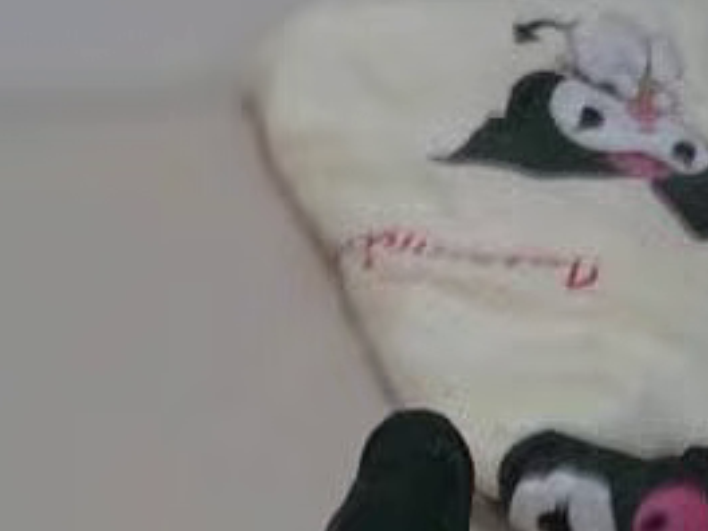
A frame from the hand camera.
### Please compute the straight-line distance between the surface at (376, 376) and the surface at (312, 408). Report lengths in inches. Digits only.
1.6

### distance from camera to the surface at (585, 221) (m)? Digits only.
0.636

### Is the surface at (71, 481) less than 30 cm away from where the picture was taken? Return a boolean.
false

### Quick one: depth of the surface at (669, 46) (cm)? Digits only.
79.5

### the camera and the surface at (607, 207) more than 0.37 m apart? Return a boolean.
true

